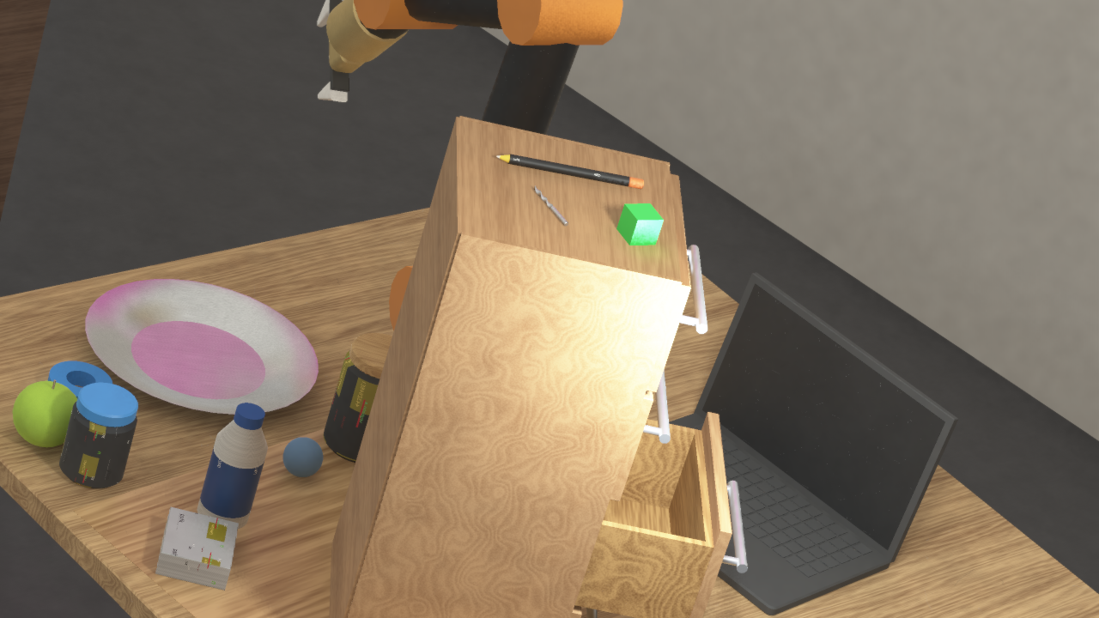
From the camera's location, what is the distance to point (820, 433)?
4.45 meters

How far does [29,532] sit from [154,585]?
1.67m

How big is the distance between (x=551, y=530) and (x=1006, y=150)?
114.27 inches

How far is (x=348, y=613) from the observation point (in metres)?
3.94

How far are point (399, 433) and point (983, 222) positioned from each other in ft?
9.93

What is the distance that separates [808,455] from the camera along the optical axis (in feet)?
14.63

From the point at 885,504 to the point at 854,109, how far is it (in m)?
2.50

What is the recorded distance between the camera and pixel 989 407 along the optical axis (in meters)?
6.67

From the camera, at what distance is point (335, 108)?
694.2 cm

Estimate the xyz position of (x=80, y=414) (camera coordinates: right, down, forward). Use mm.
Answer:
(-481, 108, 4105)

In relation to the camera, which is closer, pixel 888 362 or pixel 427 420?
pixel 427 420

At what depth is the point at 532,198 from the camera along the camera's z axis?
3807 mm

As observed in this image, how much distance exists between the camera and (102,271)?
6.29 metres

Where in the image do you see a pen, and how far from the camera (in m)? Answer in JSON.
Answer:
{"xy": [573, 171], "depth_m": 3.860}

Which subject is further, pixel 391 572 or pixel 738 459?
pixel 738 459

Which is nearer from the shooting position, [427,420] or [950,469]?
[427,420]

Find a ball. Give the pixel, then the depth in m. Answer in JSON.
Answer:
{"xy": [302, 457], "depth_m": 4.229}

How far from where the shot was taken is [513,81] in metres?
4.15

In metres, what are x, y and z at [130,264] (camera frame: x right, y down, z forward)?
(-0.662, -0.070, 6.331)
